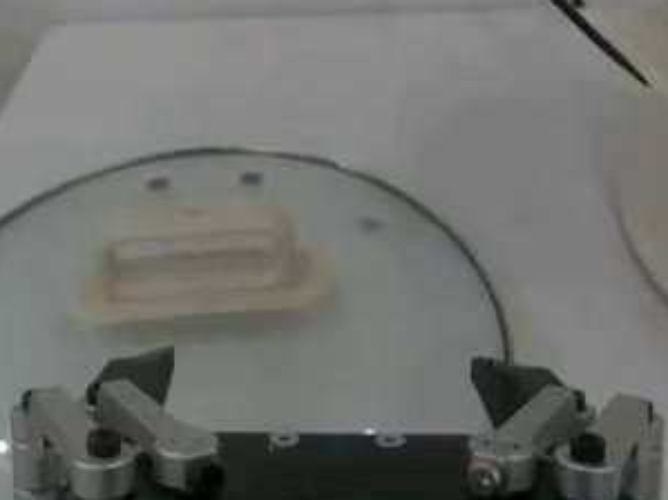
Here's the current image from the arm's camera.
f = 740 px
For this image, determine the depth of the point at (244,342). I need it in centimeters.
34.6 centimeters

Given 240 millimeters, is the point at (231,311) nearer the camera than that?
no

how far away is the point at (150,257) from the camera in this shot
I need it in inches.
12.8 inches

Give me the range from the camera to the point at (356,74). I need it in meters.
0.531 meters

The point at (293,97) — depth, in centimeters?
50.9 centimeters

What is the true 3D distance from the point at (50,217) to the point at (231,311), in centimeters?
12.6 centimeters

